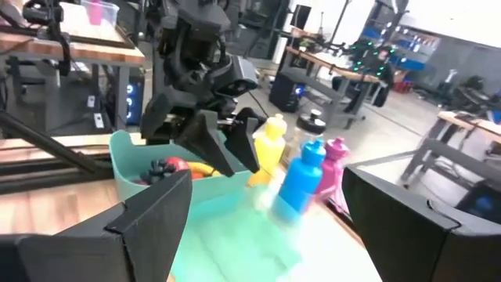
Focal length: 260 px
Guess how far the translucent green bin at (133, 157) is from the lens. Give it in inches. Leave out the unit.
21.2
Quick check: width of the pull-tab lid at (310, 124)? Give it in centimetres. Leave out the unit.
6.0
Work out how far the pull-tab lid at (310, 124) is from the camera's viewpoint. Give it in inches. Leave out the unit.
22.5
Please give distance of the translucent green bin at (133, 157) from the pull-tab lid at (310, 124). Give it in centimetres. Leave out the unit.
39.1
